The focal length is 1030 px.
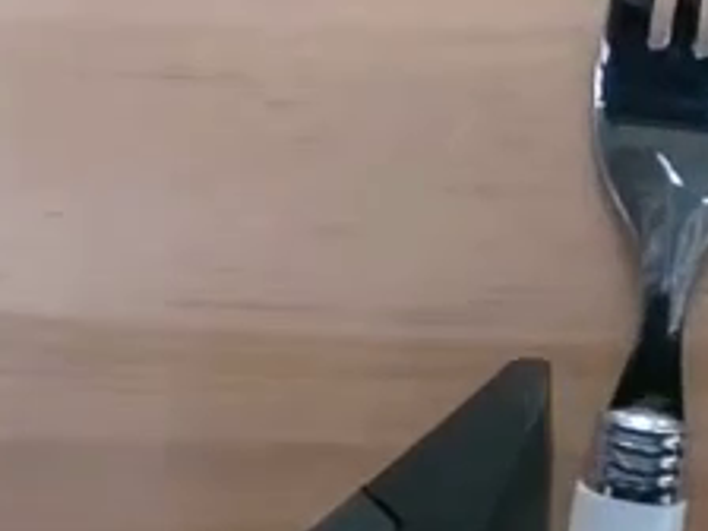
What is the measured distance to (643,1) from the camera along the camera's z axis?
0.12 meters

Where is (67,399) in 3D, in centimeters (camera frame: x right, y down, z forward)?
(-3.5, 1.7, 14.2)

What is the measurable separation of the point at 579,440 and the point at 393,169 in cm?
4.2

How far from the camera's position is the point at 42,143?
0.14 m

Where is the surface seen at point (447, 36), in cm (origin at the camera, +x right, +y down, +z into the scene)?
(1.2, -2.9, 12.8)

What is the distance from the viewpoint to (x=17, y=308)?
5.62 inches

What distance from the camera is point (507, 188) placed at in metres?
0.13

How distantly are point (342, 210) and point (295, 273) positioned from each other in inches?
0.39

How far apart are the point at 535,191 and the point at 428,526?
66 mm

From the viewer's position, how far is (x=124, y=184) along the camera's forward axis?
138 mm

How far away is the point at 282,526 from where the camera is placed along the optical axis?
137mm

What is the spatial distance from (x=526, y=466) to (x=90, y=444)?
7.7cm

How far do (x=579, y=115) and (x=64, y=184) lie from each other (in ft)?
0.22

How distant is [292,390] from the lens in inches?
5.33

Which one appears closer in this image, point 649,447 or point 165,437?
point 649,447

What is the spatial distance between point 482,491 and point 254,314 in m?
0.07

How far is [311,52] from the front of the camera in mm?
132

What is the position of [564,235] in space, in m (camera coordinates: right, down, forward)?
(0.026, -0.004, 0.126)

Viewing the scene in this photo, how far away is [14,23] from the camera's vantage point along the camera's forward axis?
0.460 feet

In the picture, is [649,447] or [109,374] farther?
[109,374]
